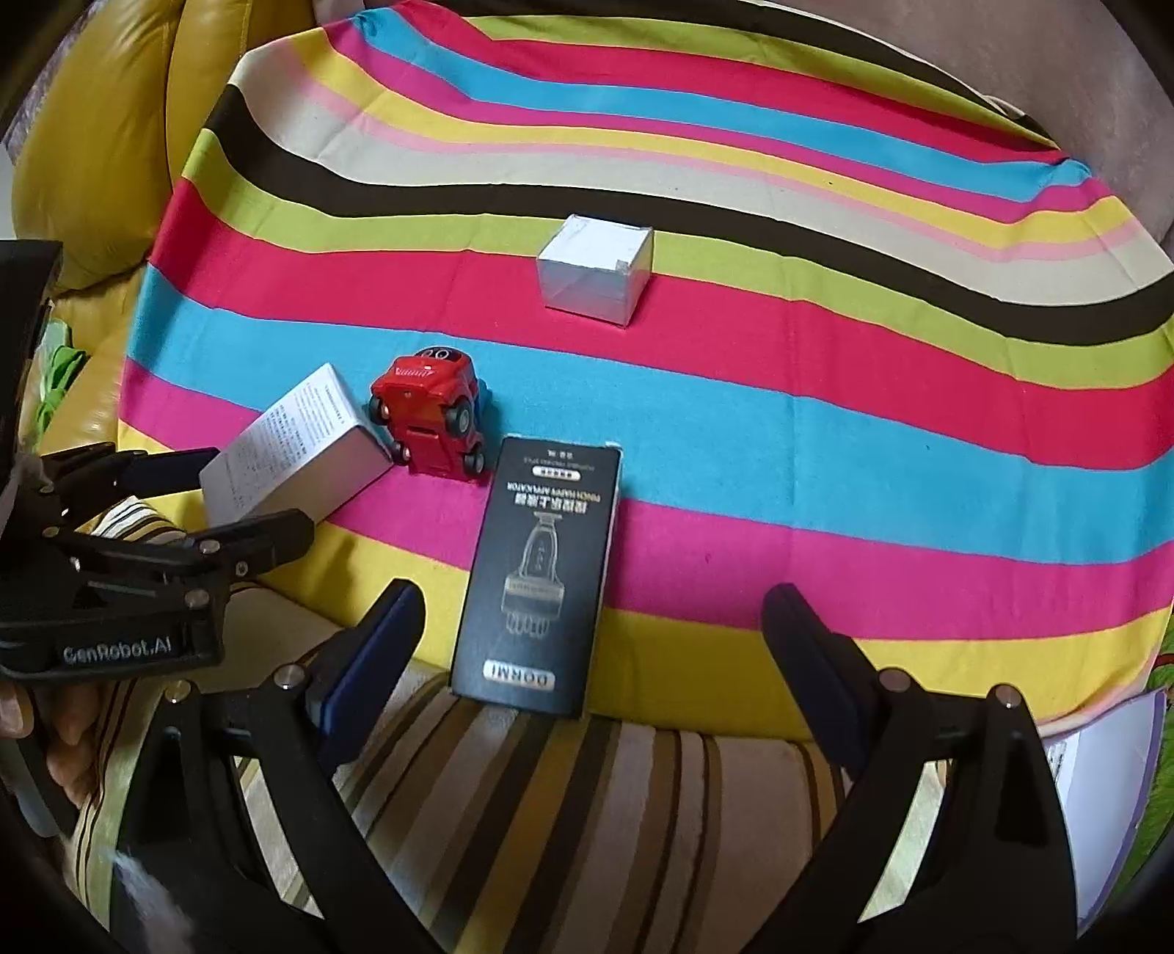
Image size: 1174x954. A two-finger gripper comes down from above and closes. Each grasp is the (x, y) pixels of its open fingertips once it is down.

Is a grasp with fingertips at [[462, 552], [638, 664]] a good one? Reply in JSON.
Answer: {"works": true}

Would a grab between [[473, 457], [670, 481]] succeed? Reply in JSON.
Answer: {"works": false, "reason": "blocked"}

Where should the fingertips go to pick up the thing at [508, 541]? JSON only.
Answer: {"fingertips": [[465, 572], [639, 599]]}

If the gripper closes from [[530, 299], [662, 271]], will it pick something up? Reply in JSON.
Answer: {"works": true}

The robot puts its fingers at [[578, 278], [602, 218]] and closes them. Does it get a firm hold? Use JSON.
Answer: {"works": false, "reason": "finger_hits_object"}

